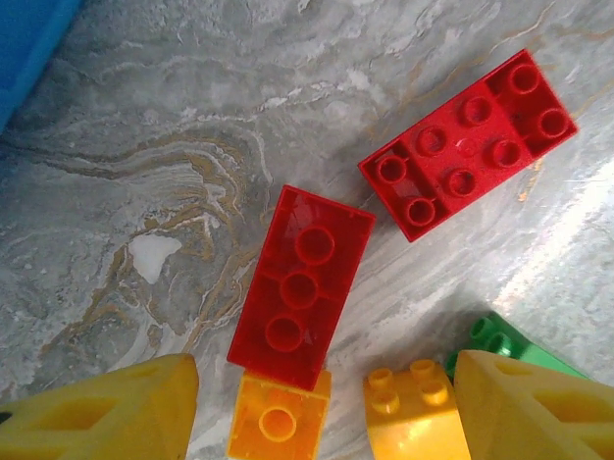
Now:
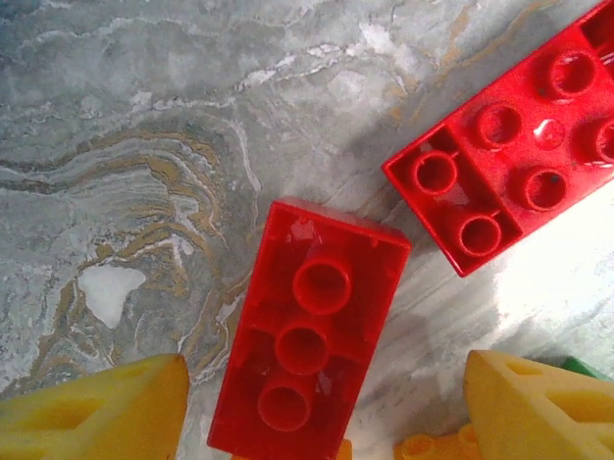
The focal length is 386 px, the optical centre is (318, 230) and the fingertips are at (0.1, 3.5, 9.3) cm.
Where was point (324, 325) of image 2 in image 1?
[315, 274]
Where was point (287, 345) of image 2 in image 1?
[288, 288]
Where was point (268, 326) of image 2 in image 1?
[275, 274]
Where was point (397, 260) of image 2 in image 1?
[367, 226]
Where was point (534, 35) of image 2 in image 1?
[464, 83]
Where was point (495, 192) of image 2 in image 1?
[432, 185]
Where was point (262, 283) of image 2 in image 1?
[273, 243]
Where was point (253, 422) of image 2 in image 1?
[261, 345]
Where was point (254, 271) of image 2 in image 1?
[268, 233]
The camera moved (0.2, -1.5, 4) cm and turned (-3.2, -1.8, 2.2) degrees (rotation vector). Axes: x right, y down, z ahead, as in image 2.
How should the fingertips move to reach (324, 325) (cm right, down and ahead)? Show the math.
In image 1: (315, 274)
Lens distortion: small
Corrected for the turn = (315, 274) rotated by (3.2, 1.8, -2.2) degrees = (328, 252)
Parallax in y = 252 - 325 = -73 px
Pixels from centre = 252 - 230 = 22 px
Depth = (focal length * move down - pixels from centre * move ahead) / parallax = (386 * (-1.5) - 22 * 4) / (-73) = (-579 - 88) / (-73) = -667 / (-73) = 9.1 cm
Right of the camera = (x - centre x) * depth / focal length = (324 - 318) * 9.1 / 386 = 0.1 cm
Down from the camera = (y - centre y) * depth / focal length = (325 - 230) * 9.1 / 386 = 2.2 cm
From the fingertips = (right, down, depth) - fingertips = (0.1, 2.2, 9.1) - (0.1, 3.5, 9.3) = (0.0, -1.3, -0.2) cm
If I closed now, would that point be between the fingertips? maybe
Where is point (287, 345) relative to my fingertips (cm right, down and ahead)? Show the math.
In image 1: (288, 288)
Lens distortion: small
Corrected for the turn = (288, 288) rotated by (3.2, 1.8, -2.2) degrees = (302, 267)
Parallax in y = 267 - 345 = -78 px
Pixels from centre = 267 - 230 = 37 px
Depth = (focal length * move down - pixels from centre * move ahead) / parallax = (386 * (-1.5) - 37 * 4) / (-78) = (-579 - 148) / (-78) = -727 / (-78) = 9.3 cm
Right of the camera = (x - centre x) * depth / focal length = (287 - 318) * 9.3 / 386 = -0.7 cm
Down from the camera = (y - centre y) * depth / focal length = (345 - 230) * 9.3 / 386 = 2.8 cm
From the fingertips = (right, down, depth) - fingertips = (-0.7, 2.8, 9.3) - (0.1, 3.5, 9.3) = (-0.8, -0.7, 0.0) cm
If I closed now, would that point be between the fingertips? yes
